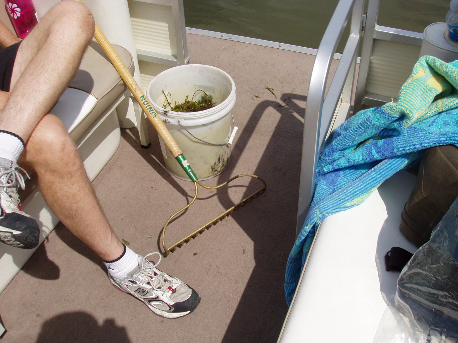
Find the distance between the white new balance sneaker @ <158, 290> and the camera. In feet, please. 4.6
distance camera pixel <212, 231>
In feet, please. 5.3
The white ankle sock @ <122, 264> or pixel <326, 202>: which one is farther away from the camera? white ankle sock @ <122, 264>
